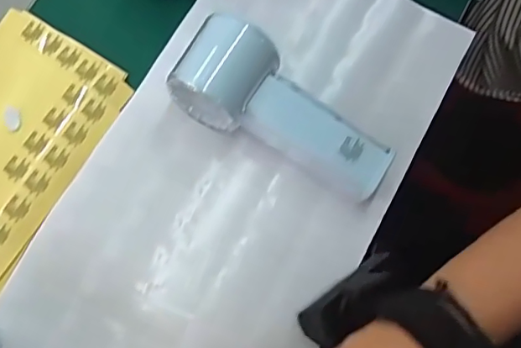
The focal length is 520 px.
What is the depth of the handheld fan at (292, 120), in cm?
35.5
